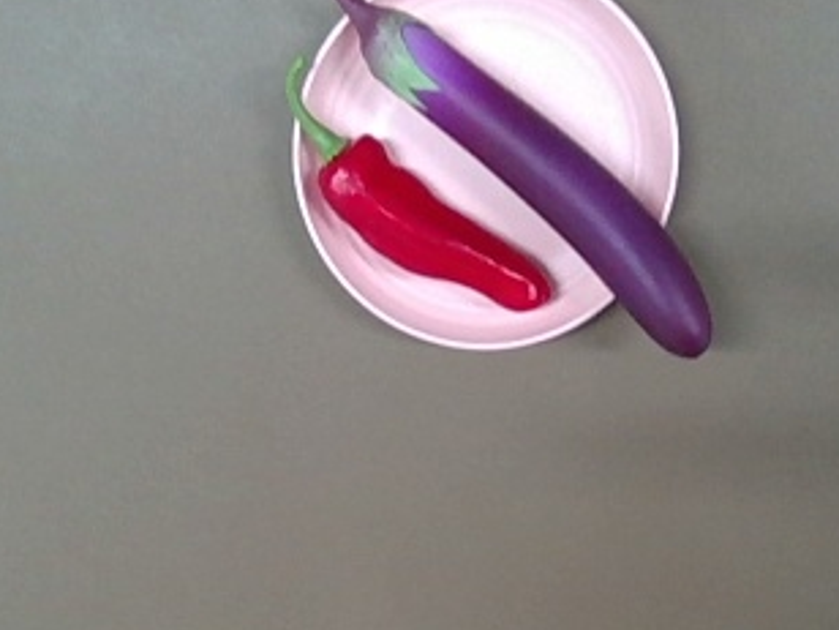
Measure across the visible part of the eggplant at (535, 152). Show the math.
Physical span ≈ 3.6 cm
Edges: (507, 182), (558, 128)
Span in pixels = √((558 - 507)² + (182 - 128)²) = 74 px
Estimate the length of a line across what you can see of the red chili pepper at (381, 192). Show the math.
Physical span ≈ 14.9 cm
Edges: (297, 119), (517, 310)
Span in pixels = √((517 - 297)² + (310 - 119)²) = 291 px
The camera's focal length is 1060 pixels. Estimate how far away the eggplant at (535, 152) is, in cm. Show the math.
Depth = focal length · physical span / span in pixels = 1060 · 3.6 / 74 = 51.6 cm
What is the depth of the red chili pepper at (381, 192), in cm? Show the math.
Depth = focal length · physical span / span in pixels = 1060 · 14.9 / 291 = 54.3 cm
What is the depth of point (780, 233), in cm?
57.7
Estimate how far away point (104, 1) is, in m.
0.553
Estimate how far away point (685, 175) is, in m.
0.570
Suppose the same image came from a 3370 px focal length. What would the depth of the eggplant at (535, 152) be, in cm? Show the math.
Depth = focal length · physical span / span in pixels = 3370 · 3.6 / 74 = 163.9 cm
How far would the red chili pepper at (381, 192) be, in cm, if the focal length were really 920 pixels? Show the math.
Depth = focal length · physical span / span in pixels = 920 · 14.9 / 291 = 47.1 cm
